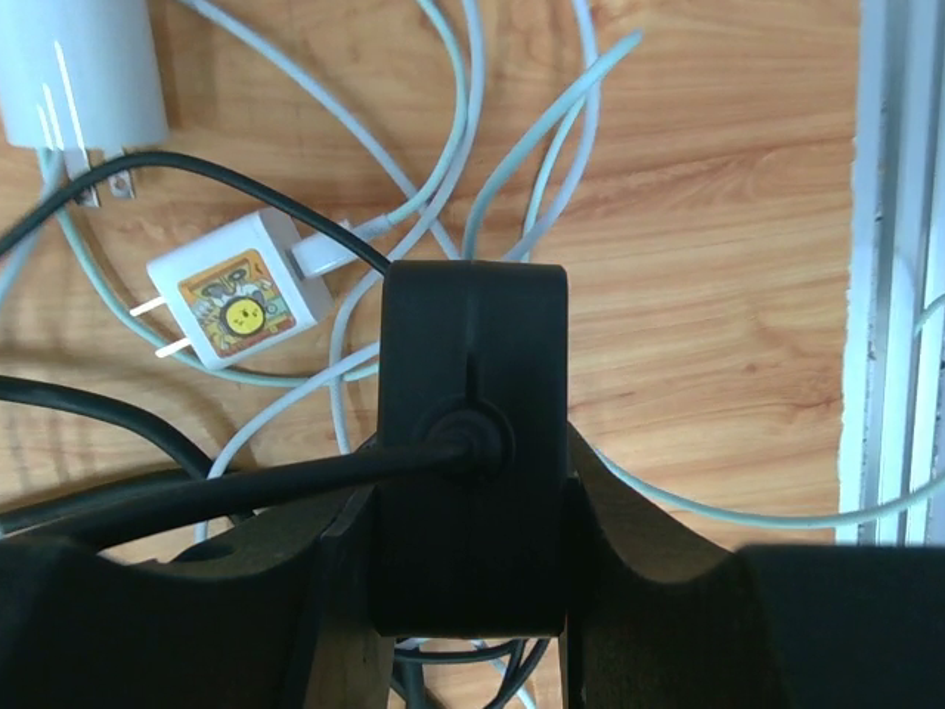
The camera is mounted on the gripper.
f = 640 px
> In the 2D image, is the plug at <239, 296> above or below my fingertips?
Above.
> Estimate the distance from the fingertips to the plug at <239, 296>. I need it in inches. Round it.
About 3 in.
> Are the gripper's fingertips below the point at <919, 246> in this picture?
Yes.
